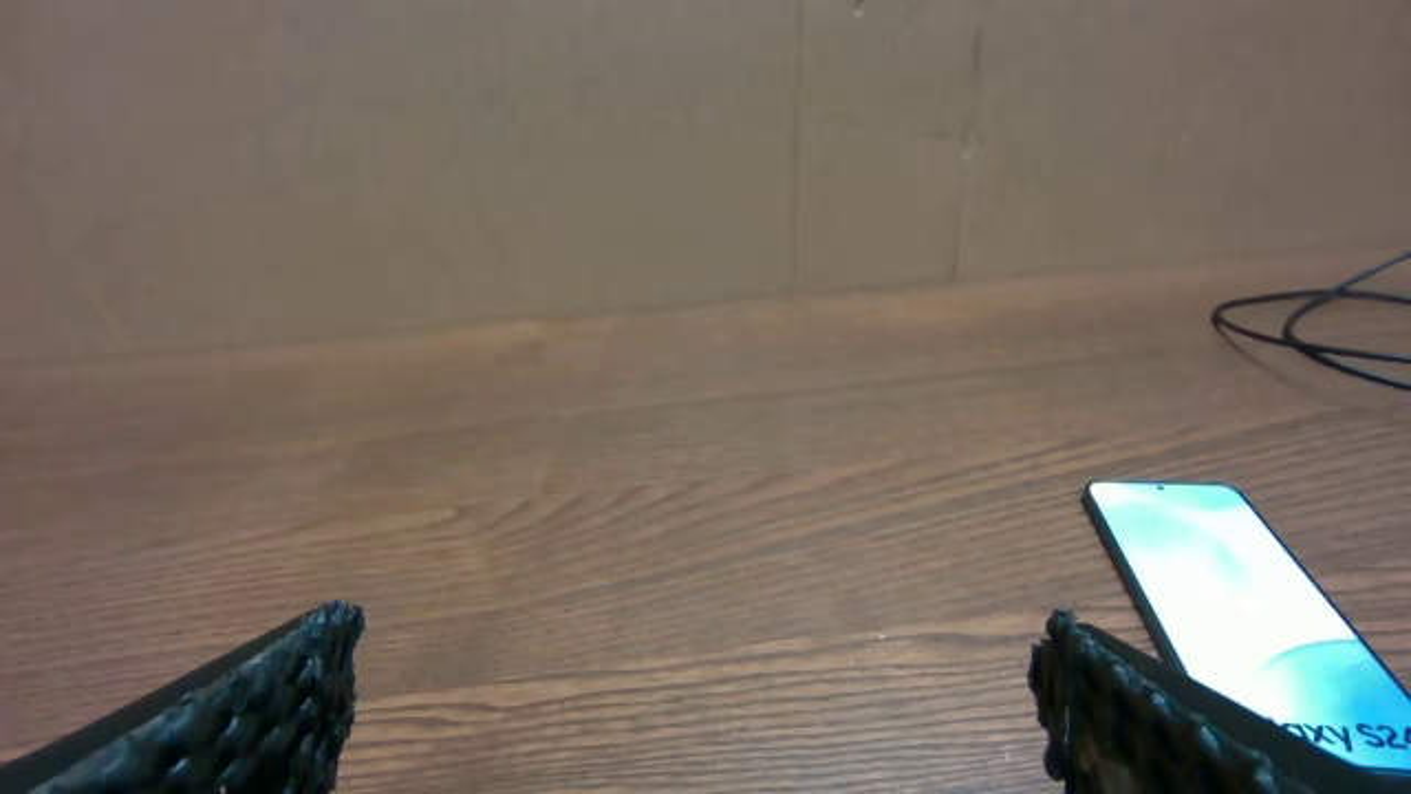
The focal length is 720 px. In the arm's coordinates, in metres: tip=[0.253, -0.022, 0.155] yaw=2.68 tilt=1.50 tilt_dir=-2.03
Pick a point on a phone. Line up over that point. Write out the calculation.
Phone: pixel (1246, 625)
Spot straight below the gripper: below the picture
Gap right in the picture: about 0.218 m
Gap up in the picture: about 0.140 m
Picture right, in the arm's axes = (cos(yaw), sin(yaw)) = (cos(2.68), sin(2.68)) = (-0.895, 0.445)
Picture up, in the arm's axes = (-sin(yaw), cos(yaw)) = (-0.445, -0.895)
Move = gap right * picture right + gap up * picture up = 0.218 * (-0.895, 0.445) + 0.140 * (-0.445, -0.895) = (-0.257, -0.028) m
Goal = tip + move = (0.253, -0.022) + (-0.257, -0.028) = (-0.004, -0.050) m
Length of the move = sqrt((-0.257)^2 + (-0.028)^2) = 0.259 m
Lined up before moving (within 0.02 m)? 0.259 >= 0.02, so no
